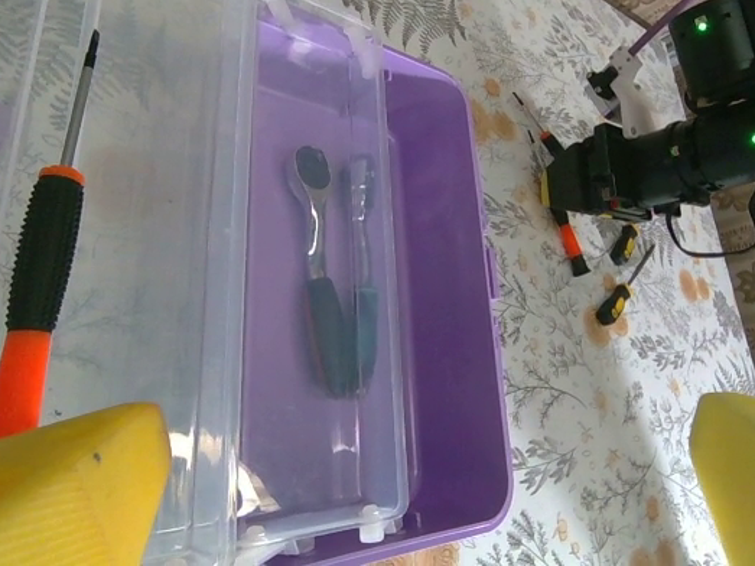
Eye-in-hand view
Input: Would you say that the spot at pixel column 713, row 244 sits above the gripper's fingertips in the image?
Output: yes
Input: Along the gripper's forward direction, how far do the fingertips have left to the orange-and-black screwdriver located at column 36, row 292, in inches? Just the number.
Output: 1.9
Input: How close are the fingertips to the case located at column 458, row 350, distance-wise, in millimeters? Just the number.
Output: 244
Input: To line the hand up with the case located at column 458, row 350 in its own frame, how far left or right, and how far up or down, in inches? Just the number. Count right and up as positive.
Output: (0.8, -5.6)
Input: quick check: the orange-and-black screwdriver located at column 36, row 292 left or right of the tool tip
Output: left
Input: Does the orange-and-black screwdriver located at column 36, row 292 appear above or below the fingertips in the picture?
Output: above
